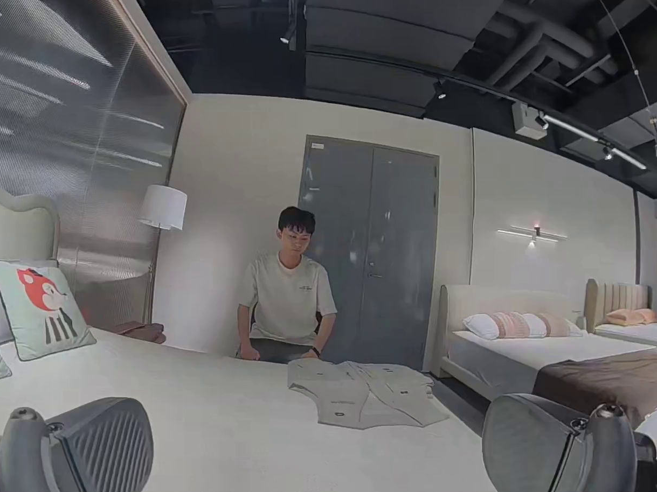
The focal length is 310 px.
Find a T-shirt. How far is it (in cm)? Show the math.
Location: (286, 297)
Opposite edges: (282, 341), (291, 269)
Span in pixels = sqrt((291 - 282)^2 + (341 - 269)^2) = 73 px
Physical span: about 40.6 cm
Depth = focal length * physical span / span in pixels = 310 * 40.6 / 73 = 172.4 cm
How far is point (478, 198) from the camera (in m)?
3.05
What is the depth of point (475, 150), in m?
3.09
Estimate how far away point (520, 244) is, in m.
3.04
